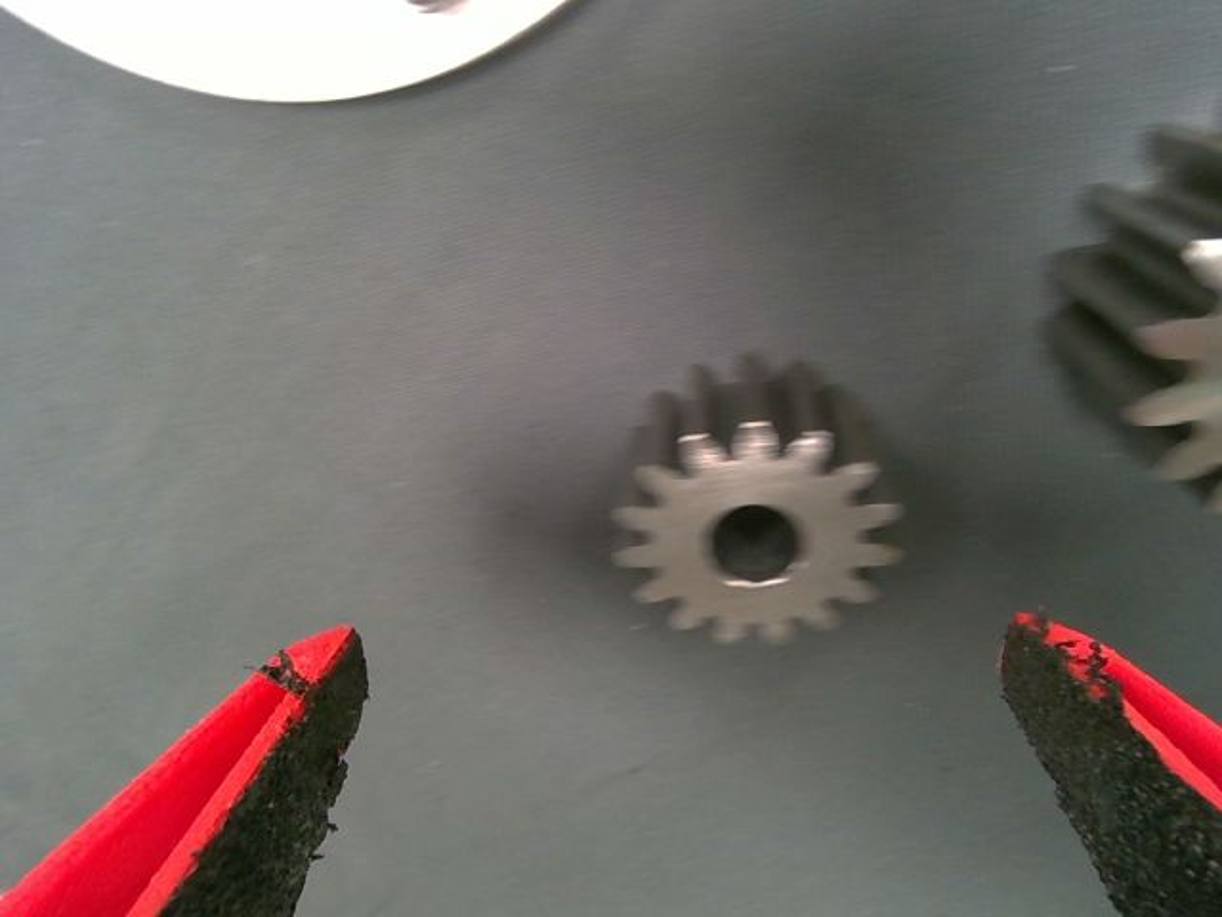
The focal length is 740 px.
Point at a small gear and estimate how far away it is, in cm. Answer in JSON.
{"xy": [774, 469], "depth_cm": 10.6}
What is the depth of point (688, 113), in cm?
10.5
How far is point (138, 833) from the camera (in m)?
0.064
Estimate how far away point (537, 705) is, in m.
0.174
